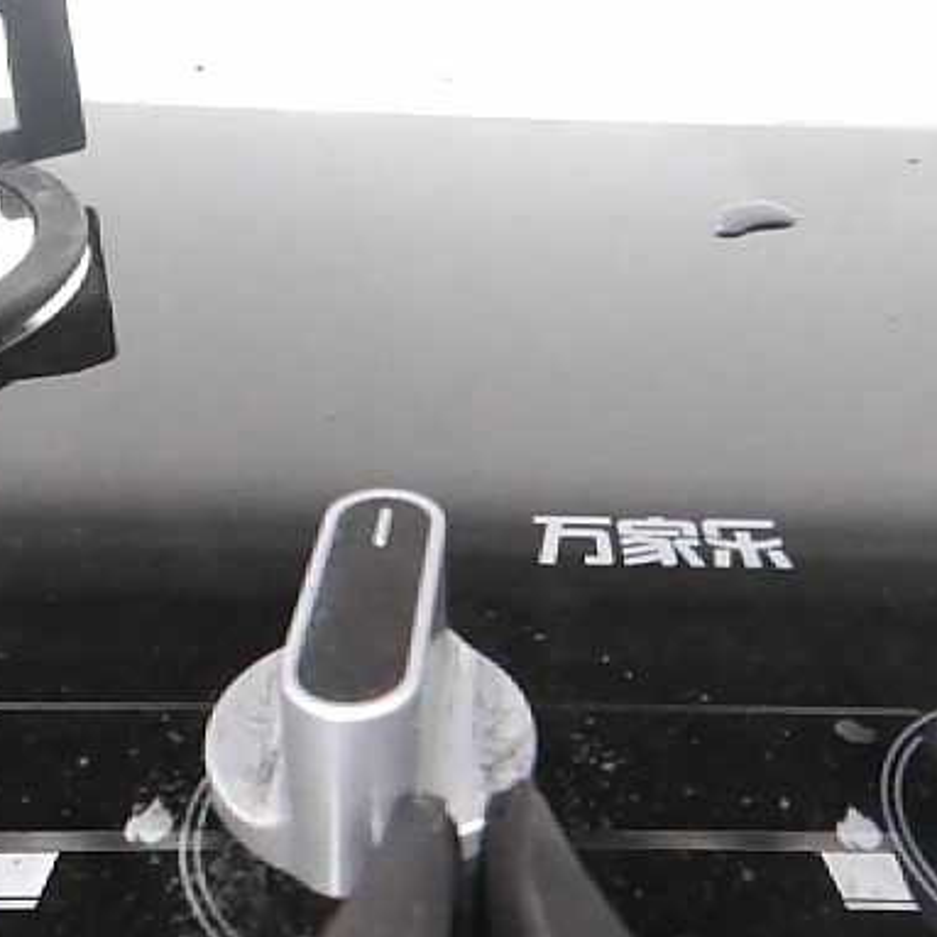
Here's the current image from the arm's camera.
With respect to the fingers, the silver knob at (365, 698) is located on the left.
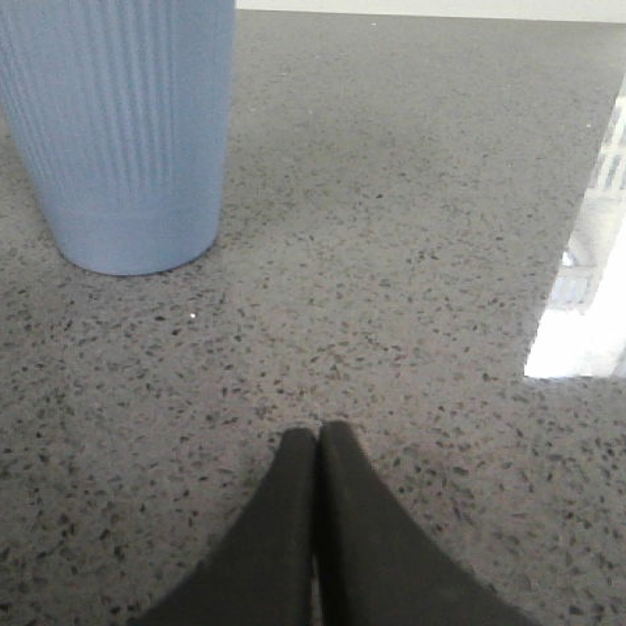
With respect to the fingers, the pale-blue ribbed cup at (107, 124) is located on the left.
